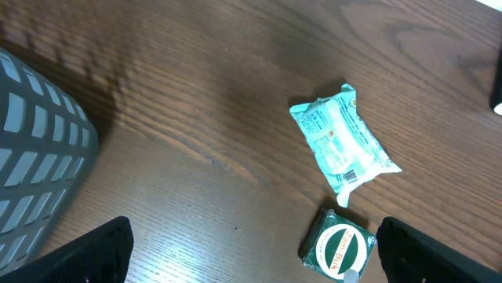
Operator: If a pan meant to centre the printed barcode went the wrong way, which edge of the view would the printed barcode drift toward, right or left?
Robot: right
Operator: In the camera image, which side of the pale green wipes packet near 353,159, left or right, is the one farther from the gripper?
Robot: right
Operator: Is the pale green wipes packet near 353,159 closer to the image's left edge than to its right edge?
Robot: no
